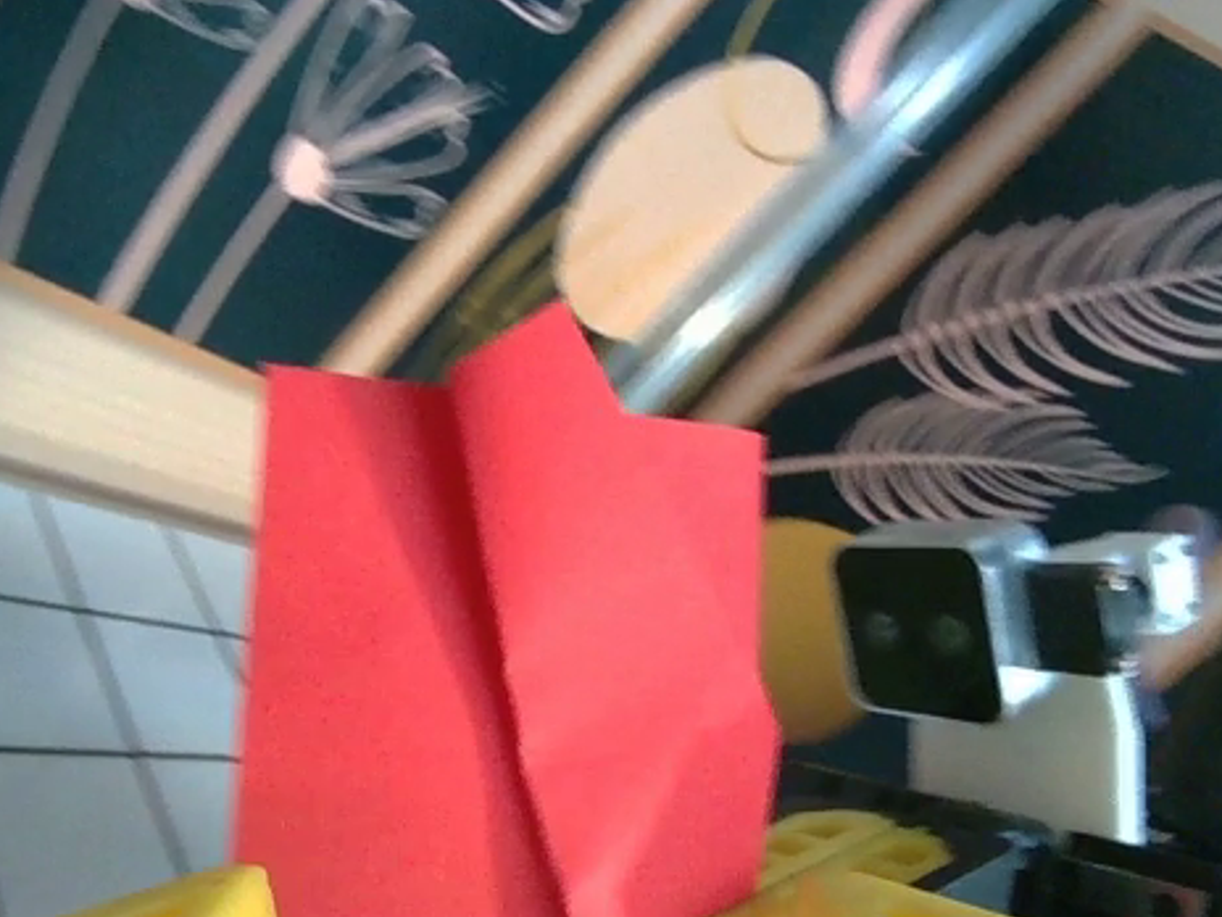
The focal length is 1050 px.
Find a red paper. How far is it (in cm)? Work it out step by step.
Position in the image: (509, 739)
Endpoints: (248, 727), (774, 753)
Span in the image = sqrt((774 - 248)**2 + (753 - 727)**2) = 527 px
Real span ~ 9.4 cm
Depth = focal length * real span / span in the image = 1050 * 9.4 / 527 = 18.7 cm
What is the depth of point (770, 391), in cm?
88.6
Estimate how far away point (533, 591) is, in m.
0.167
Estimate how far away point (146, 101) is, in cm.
54.5
